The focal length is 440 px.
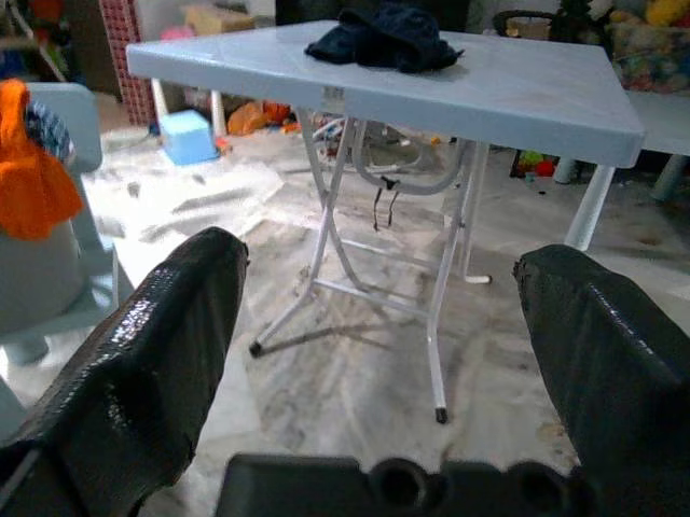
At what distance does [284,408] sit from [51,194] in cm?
63.5

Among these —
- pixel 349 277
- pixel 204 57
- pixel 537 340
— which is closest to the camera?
pixel 537 340

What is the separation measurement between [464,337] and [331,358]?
375mm

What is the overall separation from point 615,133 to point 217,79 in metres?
0.542

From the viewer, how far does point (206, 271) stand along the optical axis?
78 mm

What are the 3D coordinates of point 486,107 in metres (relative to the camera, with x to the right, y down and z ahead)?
(0.177, -0.184, 0.543)

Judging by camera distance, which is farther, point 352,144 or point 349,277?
point 349,277

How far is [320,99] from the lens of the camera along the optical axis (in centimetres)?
60.6

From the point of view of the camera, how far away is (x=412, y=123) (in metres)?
0.569

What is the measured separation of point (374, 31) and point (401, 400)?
30.63 inches

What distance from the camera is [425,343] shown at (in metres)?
1.185

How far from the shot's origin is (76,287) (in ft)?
2.808

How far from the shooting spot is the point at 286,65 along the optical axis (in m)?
0.662

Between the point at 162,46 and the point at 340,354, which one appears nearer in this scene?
the point at 162,46

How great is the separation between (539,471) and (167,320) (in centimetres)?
5.5

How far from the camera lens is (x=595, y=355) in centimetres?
7.2

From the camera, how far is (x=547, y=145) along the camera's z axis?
0.524 metres

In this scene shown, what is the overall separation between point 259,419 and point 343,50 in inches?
30.27

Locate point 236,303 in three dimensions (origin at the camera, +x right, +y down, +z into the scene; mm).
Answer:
(-24, 11, 97)

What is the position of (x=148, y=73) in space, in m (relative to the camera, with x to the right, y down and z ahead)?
(-0.315, -0.293, 0.704)

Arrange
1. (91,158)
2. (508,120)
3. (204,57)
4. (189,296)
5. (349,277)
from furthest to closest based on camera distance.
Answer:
(349,277)
(91,158)
(204,57)
(508,120)
(189,296)

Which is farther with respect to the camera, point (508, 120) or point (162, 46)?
point (162, 46)

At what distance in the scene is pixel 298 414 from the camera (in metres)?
0.992
